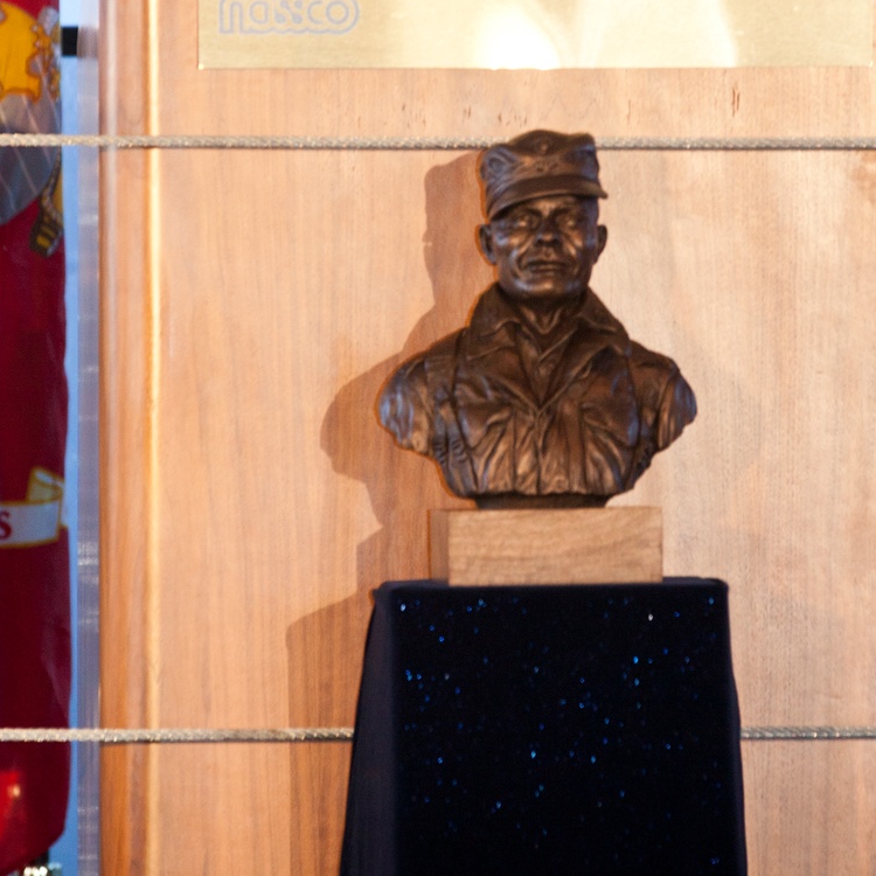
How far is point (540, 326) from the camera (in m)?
5.672
